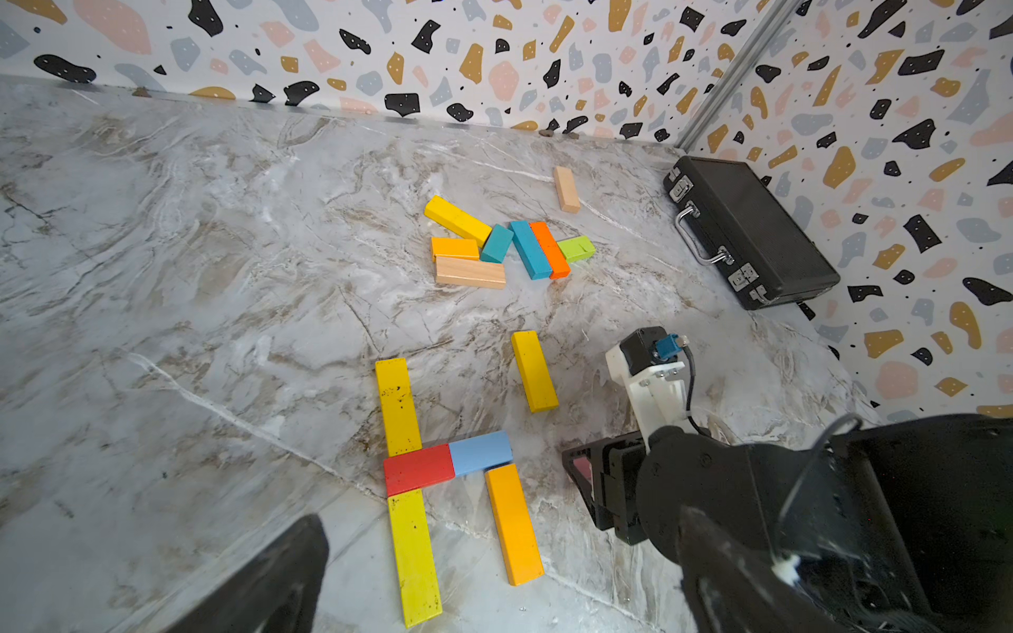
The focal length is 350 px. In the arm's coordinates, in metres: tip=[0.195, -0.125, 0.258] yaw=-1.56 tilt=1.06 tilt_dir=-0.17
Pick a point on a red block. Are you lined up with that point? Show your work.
Red block: at (417, 469)
Spot straight below the gripper: (407, 557)
Error right in the picture ≈ -0.001 m
Error up in the picture ≈ 0.064 m
Picture right, in the arm's axes = (cos(yaw), sin(yaw)) = (cos(-1.56), sin(-1.56)) = (0.011, -1.000)
Picture up, in the arm's axes = (-sin(yaw), cos(yaw)) = (1.000, 0.011)
Move = error right × picture right + error up × picture up = -0.001 × (0.011, -1.000) + 0.064 × (1.000, 0.011) = (0.064, 0.002) m
Goal = tip + move = (0.195, -0.125) + (0.064, 0.002) = (0.259, -0.123) m
Distance to move = √(0.064² + 0.002²) = 0.064 m
Lined up (within 0.02 m)? 0.064 ≥ 0.02, so no
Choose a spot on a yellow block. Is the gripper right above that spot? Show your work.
Yellow block: at (522, 559)
Spot straight below the gripper: (407, 557)
Error right in the picture ≈ 0.097 m
Error up in the picture ≈ -0.001 m
Picture right, in the arm's axes = (cos(yaw), sin(yaw)) = (cos(-1.56), sin(-1.56)) = (0.011, -1.000)
Picture up, in the arm's axes = (-sin(yaw), cos(yaw)) = (1.000, 0.011)
Move = error right × picture right + error up × picture up = 0.097 × (0.011, -1.000) + (-0.001) × (1.000, 0.011) = (0.000, -0.097) m
Goal = tip + move = (0.195, -0.125) + (0.000, -0.097) = (0.195, -0.222) m
Distance to move = √(0.000² + (-0.097)²) = 0.097 m
Lined up (within 0.02 m)? 0.097 ≥ 0.02, so no
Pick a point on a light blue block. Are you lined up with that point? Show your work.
Light blue block: at (483, 451)
Spot straight below the gripper: (407, 557)
Error right in the picture ≈ 0.060 m
Error up in the picture ≈ 0.082 m
Picture right, in the arm's axes = (cos(yaw), sin(yaw)) = (cos(-1.56), sin(-1.56)) = (0.011, -1.000)
Picture up, in the arm's axes = (-sin(yaw), cos(yaw)) = (1.000, 0.011)
Move = error right × picture right + error up × picture up = 0.060 × (0.011, -1.000) + 0.082 × (1.000, 0.011) = (0.083, -0.059) m
Goal = tip + move = (0.195, -0.125) + (0.083, -0.059) = (0.278, -0.184) m
Distance to move = √(0.083² + (-0.059)²) = 0.102 m
Lined up (within 0.02 m)? 0.102 ≥ 0.02, so no
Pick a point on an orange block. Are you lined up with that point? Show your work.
Orange block: at (557, 260)
Spot straight below the gripper: (407, 557)
Error right in the picture ≈ 0.161 m
Error up in the picture ≈ 0.337 m
Picture right, in the arm's axes = (cos(yaw), sin(yaw)) = (cos(-1.56), sin(-1.56)) = (0.011, -1.000)
Picture up, in the arm's axes = (-sin(yaw), cos(yaw)) = (1.000, 0.011)
Move = error right × picture right + error up × picture up = 0.161 × (0.011, -1.000) + 0.337 × (1.000, 0.011) = (0.339, -0.157) m
Goal = tip + move = (0.195, -0.125) + (0.339, -0.157) = (0.534, -0.282) m
Distance to move = √(0.339² + (-0.157)²) = 0.374 m
Lined up (within 0.02 m)? 0.374 ≥ 0.02, so no
